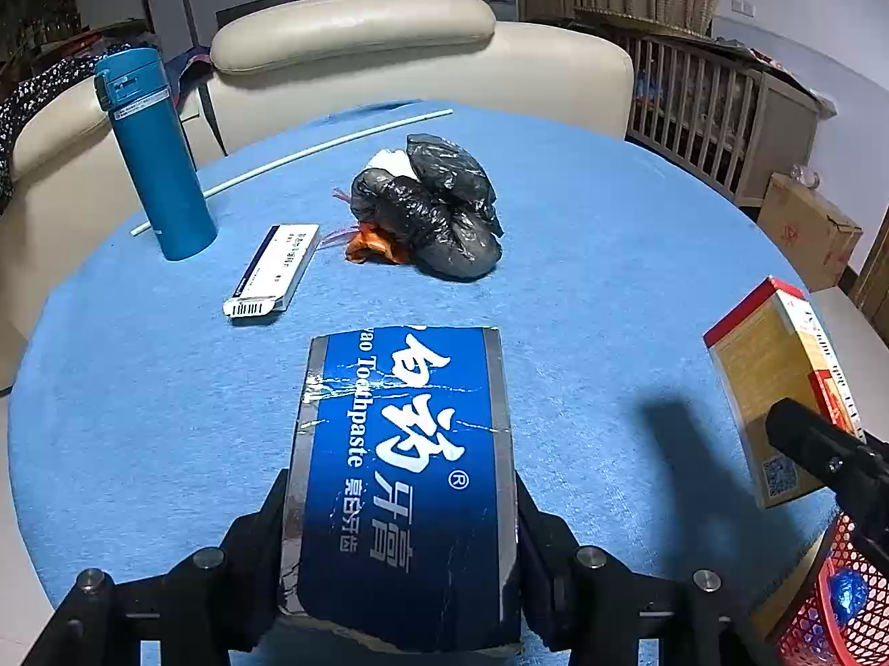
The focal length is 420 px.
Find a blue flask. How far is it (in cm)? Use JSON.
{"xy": [131, 78], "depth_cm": 23.0}
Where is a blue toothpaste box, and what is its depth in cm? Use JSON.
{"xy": [400, 489], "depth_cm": 9.3}
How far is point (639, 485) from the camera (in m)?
0.183
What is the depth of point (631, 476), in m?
0.187
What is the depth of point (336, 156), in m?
0.518
